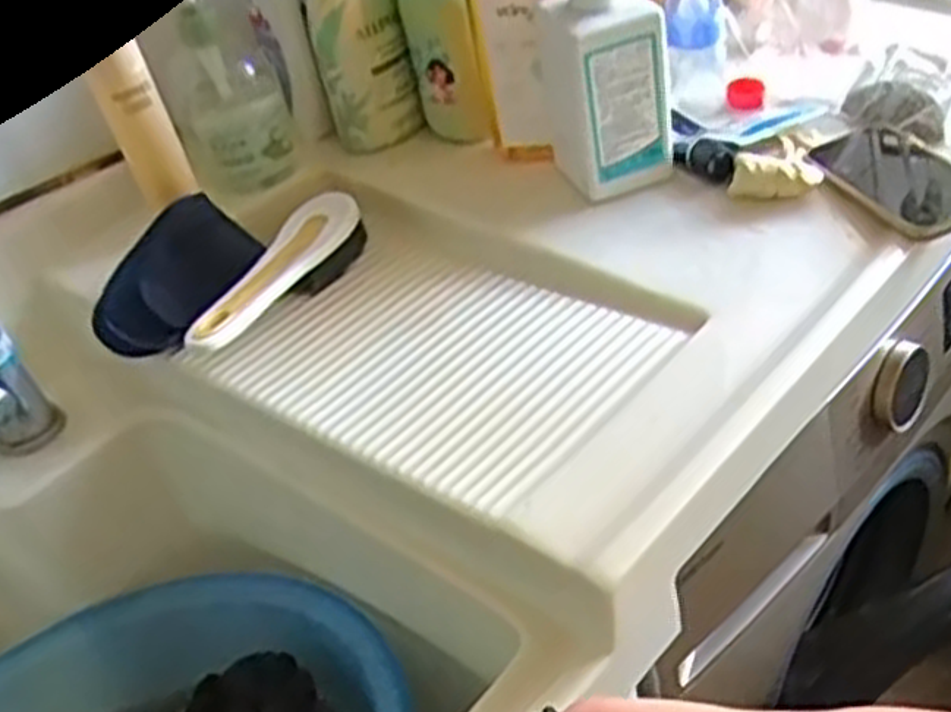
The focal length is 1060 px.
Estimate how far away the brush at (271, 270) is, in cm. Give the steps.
Opposite edges: (194, 348), (350, 194)
True size across the line of sight ~ 15.9 cm
Apparent size = sqrt((350 - 194)**2 + (348 - 194)**2) = 219 px
Distance from the camera = focal length * true size / apparent size = 1060 * 15.9 / 219 = 77.0 cm
